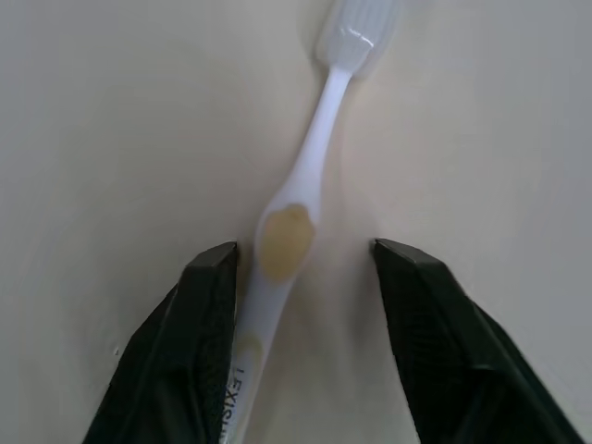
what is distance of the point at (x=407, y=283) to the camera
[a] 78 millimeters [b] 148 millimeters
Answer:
[a]
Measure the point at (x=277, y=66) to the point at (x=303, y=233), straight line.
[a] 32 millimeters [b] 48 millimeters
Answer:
[b]
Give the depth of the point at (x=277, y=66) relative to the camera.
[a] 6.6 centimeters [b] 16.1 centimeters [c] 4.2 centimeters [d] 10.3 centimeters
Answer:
[d]
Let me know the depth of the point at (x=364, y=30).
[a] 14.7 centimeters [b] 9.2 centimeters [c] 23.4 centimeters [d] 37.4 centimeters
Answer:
[b]
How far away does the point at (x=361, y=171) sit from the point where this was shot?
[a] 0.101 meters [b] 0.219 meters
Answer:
[a]
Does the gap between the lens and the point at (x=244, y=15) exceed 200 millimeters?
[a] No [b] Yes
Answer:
[a]
